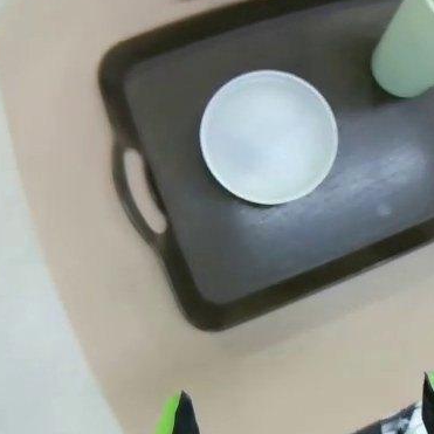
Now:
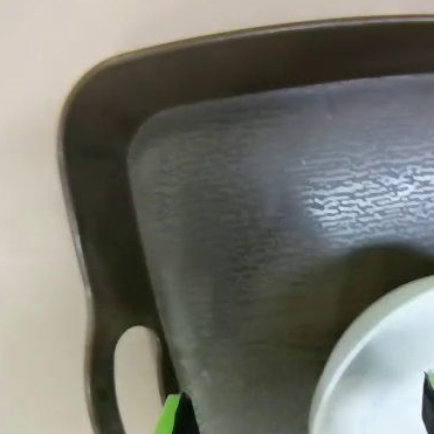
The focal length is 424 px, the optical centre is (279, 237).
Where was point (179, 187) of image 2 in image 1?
[118, 79]
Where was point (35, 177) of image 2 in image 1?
[60, 86]
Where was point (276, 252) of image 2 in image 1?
[161, 96]
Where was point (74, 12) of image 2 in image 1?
[69, 25]
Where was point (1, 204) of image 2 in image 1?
[46, 100]
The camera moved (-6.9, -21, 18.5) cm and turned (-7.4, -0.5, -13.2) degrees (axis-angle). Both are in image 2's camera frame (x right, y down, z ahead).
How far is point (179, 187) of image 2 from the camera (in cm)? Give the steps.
In image 1: (118, 79)
Lens distortion: too large to triangulate
Estimated depth ≈ 16.0 cm
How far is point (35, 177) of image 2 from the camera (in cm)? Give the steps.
In image 1: (60, 86)
Lens distortion: too large to triangulate
Estimated depth ≈ 14.6 cm
